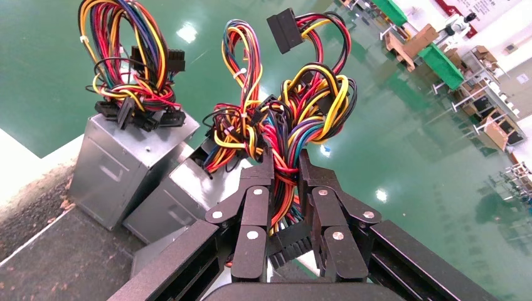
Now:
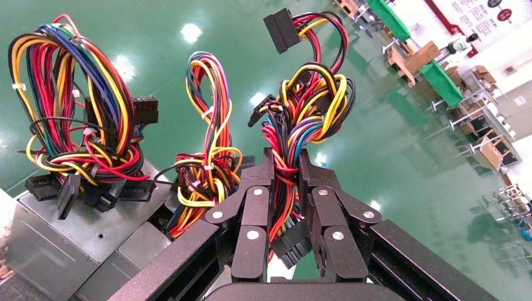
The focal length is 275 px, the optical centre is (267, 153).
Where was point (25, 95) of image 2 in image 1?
[89, 44]
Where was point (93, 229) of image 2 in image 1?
[142, 145]
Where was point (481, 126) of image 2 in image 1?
[484, 106]
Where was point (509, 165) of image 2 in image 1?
[515, 144]
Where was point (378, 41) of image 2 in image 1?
[375, 28]
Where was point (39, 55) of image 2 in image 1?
[99, 13]
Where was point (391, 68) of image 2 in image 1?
[389, 53]
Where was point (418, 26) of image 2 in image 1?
[415, 9]
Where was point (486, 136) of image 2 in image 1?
[490, 116]
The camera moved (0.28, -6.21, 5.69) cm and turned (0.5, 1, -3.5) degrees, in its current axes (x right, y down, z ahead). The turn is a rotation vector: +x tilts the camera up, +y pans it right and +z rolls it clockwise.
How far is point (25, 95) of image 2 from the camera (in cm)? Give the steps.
Same point in image 1: (89, 44)
Lens distortion: small
With the camera's turn undone = (89, 44) rotated by (-0.5, -1, 3.5) degrees = (90, 35)
Disparity in x = 90 − 25 = 65 px
Pixels from centre = 90 − 267 = -177 px
Depth = (focal length × move right − pixels from centre × move ahead) / disparity = (275 × 0.28 − (-177) × 5.69) / 65 = (77 − (-1007.13)) / 65 = 1084.13 / 65 = 16.7 cm
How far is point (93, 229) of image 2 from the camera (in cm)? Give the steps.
Same point in image 1: (142, 145)
Lens distortion: small
With the camera's turn undone = (142, 145) rotated by (-0.5, -1, 3.5) degrees = (137, 140)
Disparity in y = 140 − 229 = -89 px
Pixels from centre = 140 − 153 = -13 px
Depth = (focal length × move down − pixels from centre × move ahead) / disparity = (275 × (-6.21) − (-13) × 5.69) / (-89) = (-1707.75 − (-73.97)) / (-89) = -1633.78 / (-89) = 18.4 cm
